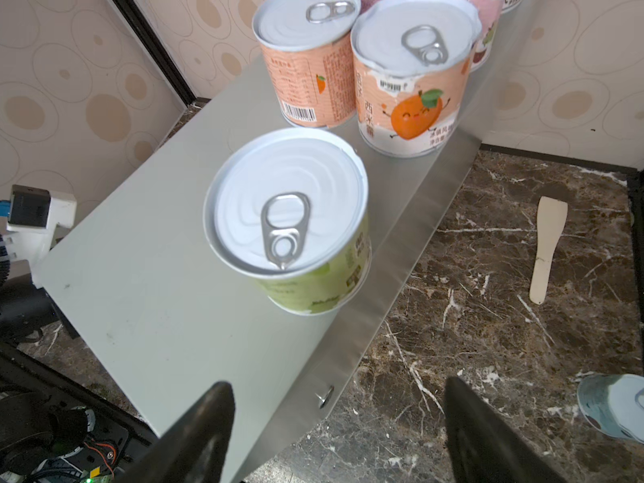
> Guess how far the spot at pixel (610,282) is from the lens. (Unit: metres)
0.442
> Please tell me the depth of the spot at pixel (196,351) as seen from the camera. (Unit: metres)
0.165
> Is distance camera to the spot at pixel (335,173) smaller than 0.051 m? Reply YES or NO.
NO
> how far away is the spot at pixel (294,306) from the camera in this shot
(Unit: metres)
0.148
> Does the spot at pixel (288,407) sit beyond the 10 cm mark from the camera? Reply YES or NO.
YES
